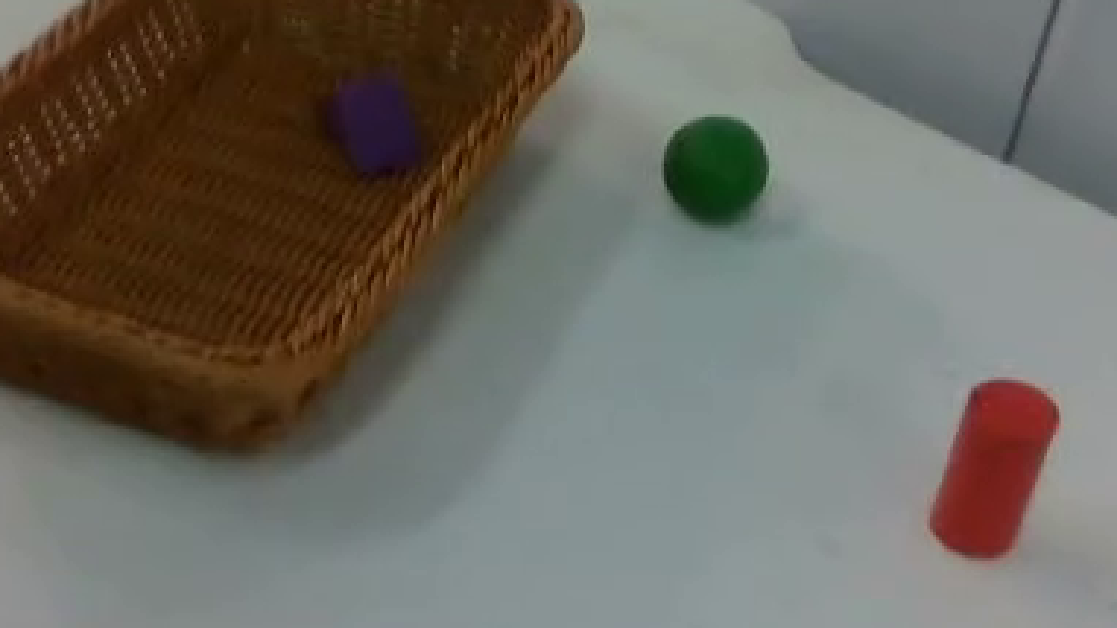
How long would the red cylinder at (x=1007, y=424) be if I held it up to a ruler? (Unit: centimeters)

6.4cm

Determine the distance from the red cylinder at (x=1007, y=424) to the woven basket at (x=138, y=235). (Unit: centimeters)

34.8cm

